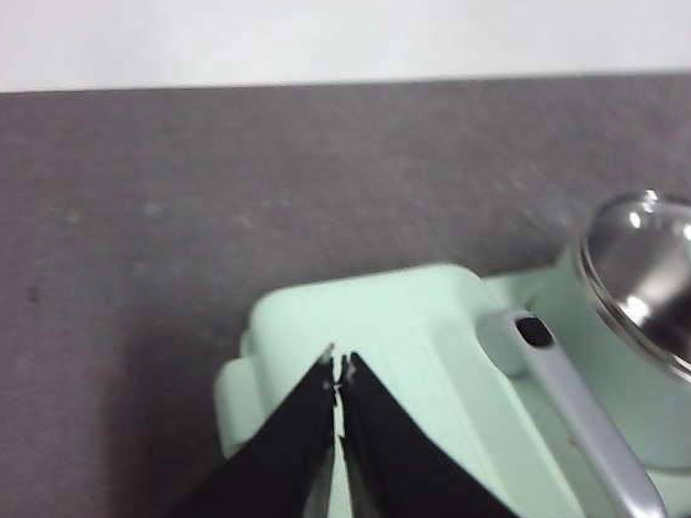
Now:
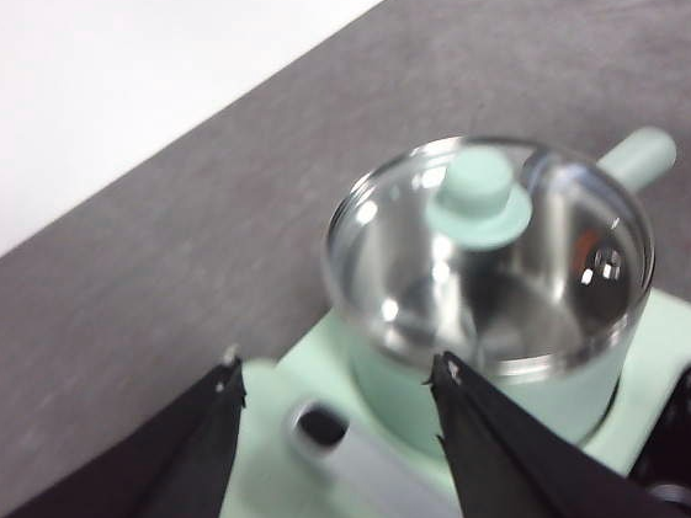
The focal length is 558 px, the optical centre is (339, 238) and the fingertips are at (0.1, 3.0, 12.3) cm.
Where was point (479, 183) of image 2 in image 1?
out of view
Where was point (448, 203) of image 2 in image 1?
out of view
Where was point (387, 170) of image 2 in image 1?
[670, 204]
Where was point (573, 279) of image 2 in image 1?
out of view
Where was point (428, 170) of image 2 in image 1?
out of view
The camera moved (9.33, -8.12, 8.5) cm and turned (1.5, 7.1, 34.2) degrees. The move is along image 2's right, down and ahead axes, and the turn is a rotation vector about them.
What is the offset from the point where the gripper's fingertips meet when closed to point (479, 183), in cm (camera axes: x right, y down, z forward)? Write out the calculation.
Match in image 1: out of view, so can't triangulate
Estimated depth ~ 25.1 cm
Right of the camera = (x - centre x) * depth / focal length = (479 - 339) * 25.1 / 558 = 6.3 cm
Down from the camera = (y - centre y) * depth / focal length = (183 - 238) * 25.1 / 558 = -2.5 cm
From the fingertips = (right, down, depth) - fingertips = (6.3, -2.5, 25.1) - (0.1, 3.0, 12.3) = (6.2, -5.5, 12.8) cm
Would the fingertips close on that exact spot? no
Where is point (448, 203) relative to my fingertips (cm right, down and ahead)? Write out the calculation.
Match in image 1: out of view, so can't triangulate
Estimated depth ~ 26.6 cm
Right of the camera = (x - centre x) * depth / focal length = (448 - 339) * 26.6 / 558 = 5.2 cm
Down from the camera = (y - centre y) * depth / focal length = (203 - 238) * 26.6 / 558 = -1.7 cm
From the fingertips = (right, down, depth) - fingertips = (5.2, -1.7, 26.6) - (0.1, 3.0, 12.3) = (5.1, -4.7, 14.3) cm
Would the fingertips close on that exact spot? no
